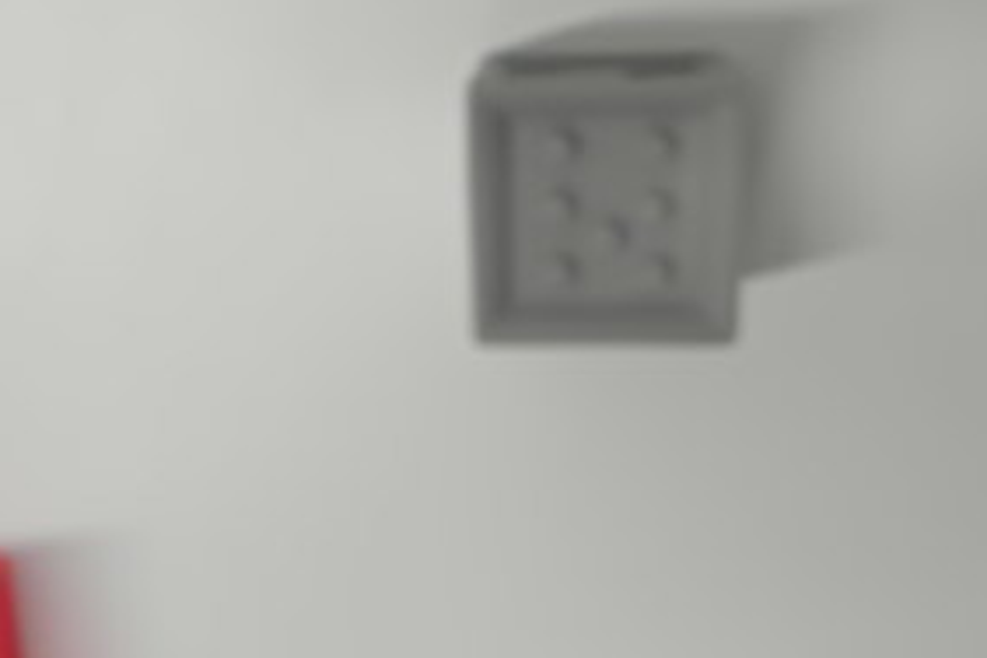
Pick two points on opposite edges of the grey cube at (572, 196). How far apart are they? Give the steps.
True span ≈ 5.4 cm
Opposite edges: (474, 196), (743, 196)
Apparent span = 743 − 474 = 269 px
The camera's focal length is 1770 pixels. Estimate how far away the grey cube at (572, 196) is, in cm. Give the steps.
Depth = focal length × true span / apparent span = 1770 × 5.4 / 269 = 35.5 cm
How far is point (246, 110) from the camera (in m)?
0.402
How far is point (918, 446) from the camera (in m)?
0.423
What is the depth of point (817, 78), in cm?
39.9
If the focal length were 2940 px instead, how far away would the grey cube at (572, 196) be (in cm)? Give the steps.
Depth = focal length × true span / apparent span = 2940 × 5.4 / 269 = 59.0 cm
